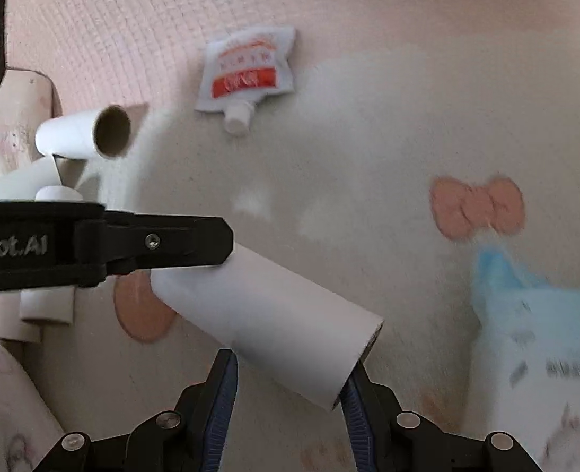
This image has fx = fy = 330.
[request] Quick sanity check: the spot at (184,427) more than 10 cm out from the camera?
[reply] no
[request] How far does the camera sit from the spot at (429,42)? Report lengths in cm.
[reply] Around 17.8 cm.
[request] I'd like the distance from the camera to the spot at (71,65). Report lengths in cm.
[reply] Close to 24.2 cm.
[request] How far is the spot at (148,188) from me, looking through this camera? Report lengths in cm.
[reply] It's 20.0 cm away.
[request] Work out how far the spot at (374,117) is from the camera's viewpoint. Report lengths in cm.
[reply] Around 16.9 cm.
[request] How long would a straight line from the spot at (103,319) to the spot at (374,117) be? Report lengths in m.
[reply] Roughly 0.198 m in a straight line.
